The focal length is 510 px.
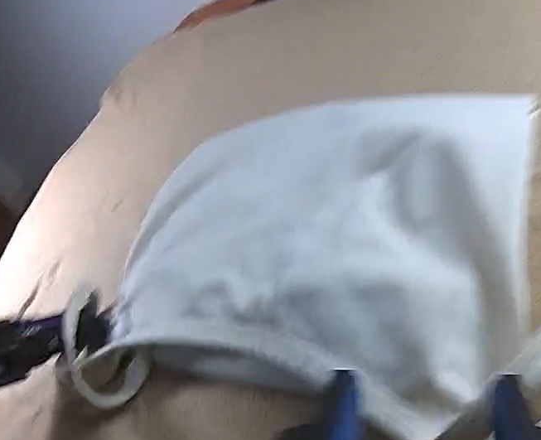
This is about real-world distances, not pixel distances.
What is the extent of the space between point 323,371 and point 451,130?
123 mm

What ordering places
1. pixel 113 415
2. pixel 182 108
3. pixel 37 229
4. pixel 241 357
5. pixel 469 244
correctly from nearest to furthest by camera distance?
pixel 469 244, pixel 241 357, pixel 113 415, pixel 182 108, pixel 37 229

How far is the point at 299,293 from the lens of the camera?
0.209 m

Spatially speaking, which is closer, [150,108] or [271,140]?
[271,140]

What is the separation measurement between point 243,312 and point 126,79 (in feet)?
1.505

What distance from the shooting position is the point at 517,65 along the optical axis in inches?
10.03

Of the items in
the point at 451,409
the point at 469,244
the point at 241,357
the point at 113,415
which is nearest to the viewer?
the point at 451,409

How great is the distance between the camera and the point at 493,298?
170 mm

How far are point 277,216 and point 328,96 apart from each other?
11.5 centimetres

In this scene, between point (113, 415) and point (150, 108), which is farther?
point (150, 108)

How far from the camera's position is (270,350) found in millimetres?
205

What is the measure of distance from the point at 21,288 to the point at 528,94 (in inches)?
17.45

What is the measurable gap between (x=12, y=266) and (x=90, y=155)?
0.141m

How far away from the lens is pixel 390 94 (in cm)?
29.5

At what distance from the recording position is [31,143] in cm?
137.2

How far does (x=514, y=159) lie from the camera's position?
0.205 metres

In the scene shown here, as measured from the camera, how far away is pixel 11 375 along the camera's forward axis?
0.751 feet

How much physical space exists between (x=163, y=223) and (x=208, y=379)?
10.8cm

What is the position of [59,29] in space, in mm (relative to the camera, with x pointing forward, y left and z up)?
(853, 416, 350)

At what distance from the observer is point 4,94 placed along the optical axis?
1176 millimetres

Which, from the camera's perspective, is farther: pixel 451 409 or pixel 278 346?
pixel 278 346

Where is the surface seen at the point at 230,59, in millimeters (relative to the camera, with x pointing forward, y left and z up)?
(452, 42, 145)

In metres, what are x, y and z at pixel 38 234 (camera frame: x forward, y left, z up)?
(0.485, 0.242, -0.010)
